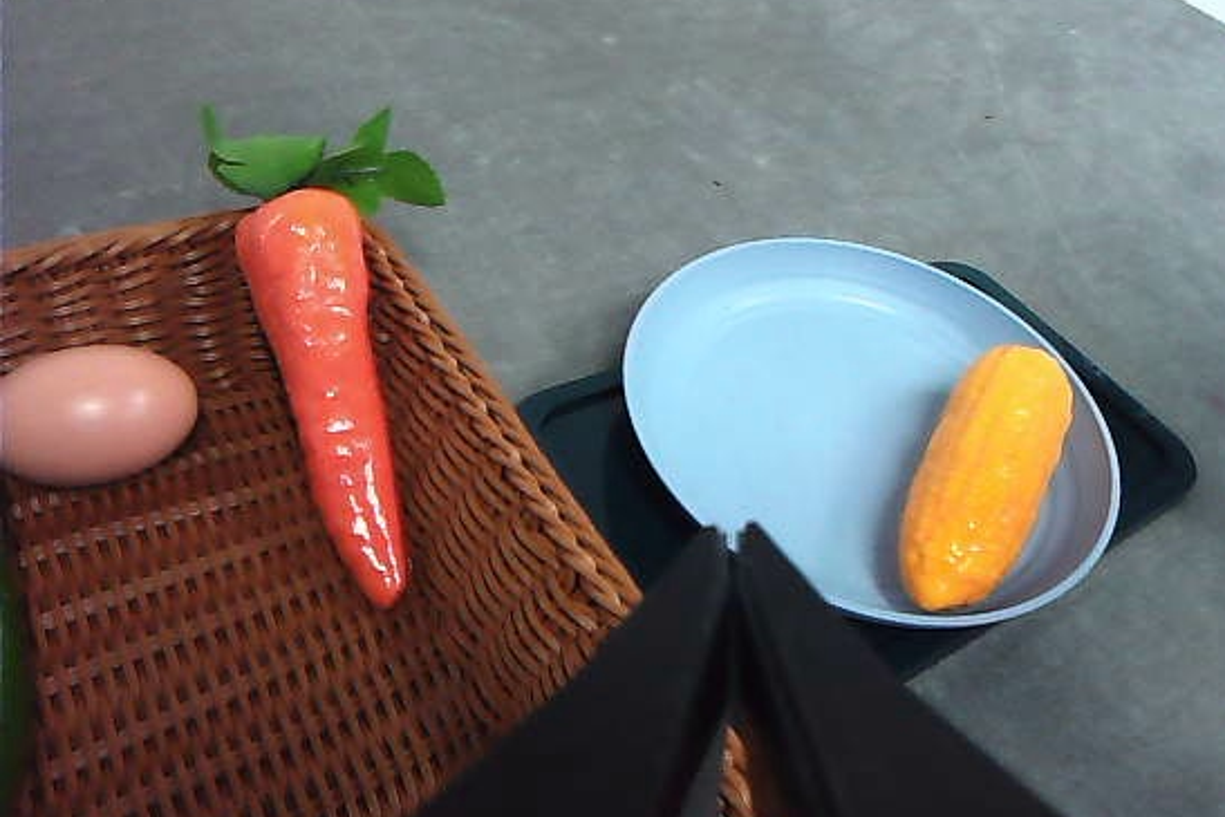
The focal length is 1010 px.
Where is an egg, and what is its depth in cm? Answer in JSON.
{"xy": [90, 415], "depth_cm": 30.7}
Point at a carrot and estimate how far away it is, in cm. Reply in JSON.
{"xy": [325, 377], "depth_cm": 32.3}
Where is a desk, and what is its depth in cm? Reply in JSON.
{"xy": [896, 63], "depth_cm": 72.5}
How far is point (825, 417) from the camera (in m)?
0.431
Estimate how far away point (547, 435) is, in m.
0.392
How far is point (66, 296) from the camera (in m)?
0.335
